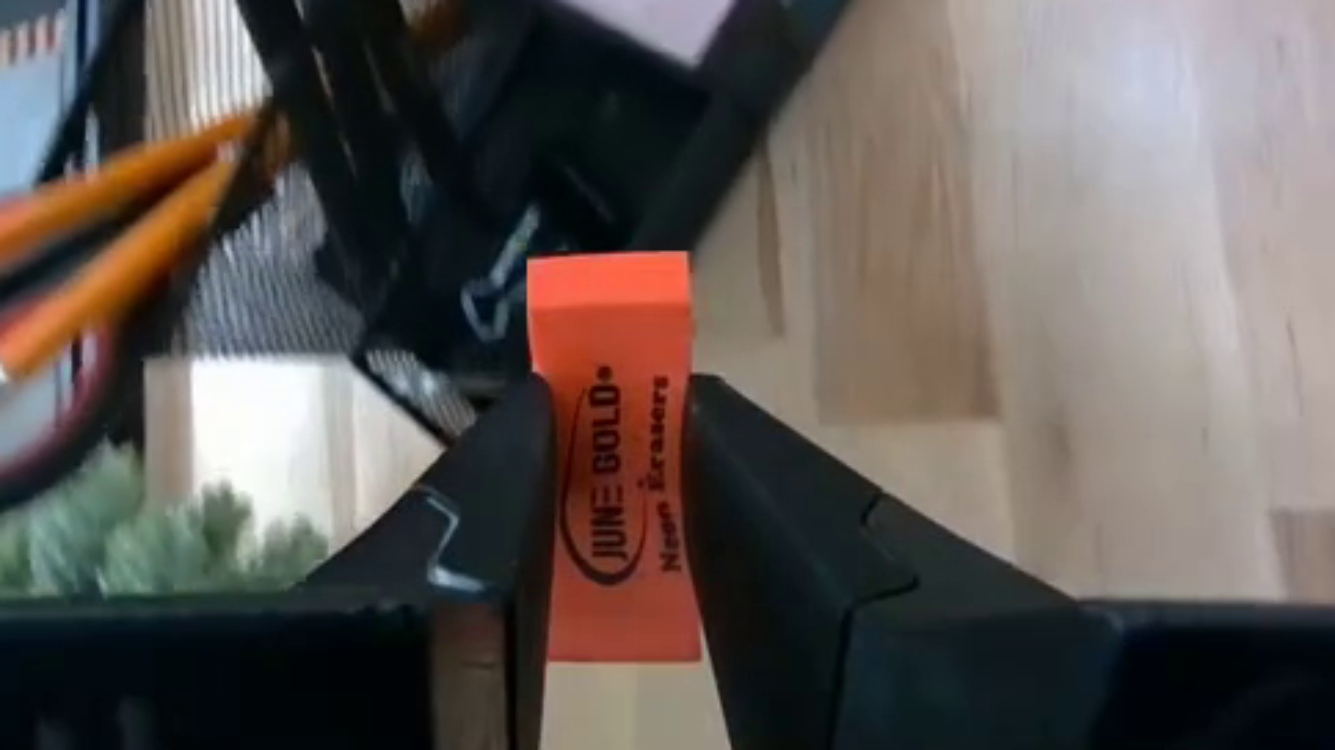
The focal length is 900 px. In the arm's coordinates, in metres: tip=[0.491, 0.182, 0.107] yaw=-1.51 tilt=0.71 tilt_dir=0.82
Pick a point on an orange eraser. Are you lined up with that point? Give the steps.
Orange eraser: pixel (613, 442)
Where the gripper would land if lowered straight down: (637, 426)
Gap right in the image ≈ 0.002 m
Gap up in the image ≈ -0.001 m
Image right, in the arm's axes = (cos(yaw), sin(yaw)) = (cos(-1.51), sin(-1.51)) = (0.061, -0.998)
Image up, in the arm's axes = (-sin(yaw), cos(yaw)) = (0.998, 0.061)
Move = gap right × image right + gap up × image up = 0.002 × (0.061, -0.998) + (-0.001) × (0.998, 0.061) = (-0.001, -0.002) m
New position = tip + move = (0.491, 0.182) + (-0.001, -0.002) = (0.490, 0.180) m
Distance to move = √((-0.001)² + (-0.002)²) = 0.002 m
Lined up (within 0.02 m)? 0.002 < 0.02, so yes
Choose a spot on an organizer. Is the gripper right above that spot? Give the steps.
Organizer: pixel (577, 180)
Where the gripper would land if lowered straight down: (637, 426)
Gap right in the image ≈ -0.057 m
Gap up in the image ≈ 0.057 m
Image right, in the arm's axes = (cos(yaw), sin(yaw)) = (cos(-1.51), sin(-1.51)) = (0.061, -0.998)
Image up, in the arm's axes = (-sin(yaw), cos(yaw)) = (0.998, 0.061)
Move = gap right × image right + gap up × image up = -0.057 × (0.061, -0.998) + 0.057 × (0.998, 0.061) = (0.053, 0.060) m
New position = tip + move = (0.491, 0.182) + (0.053, 0.060) = (0.544, 0.242) m
Distance to move = √(0.053² + 0.060²) = 0.080 m
Lined up (within 0.02 m)? 0.080 ≥ 0.02, so no
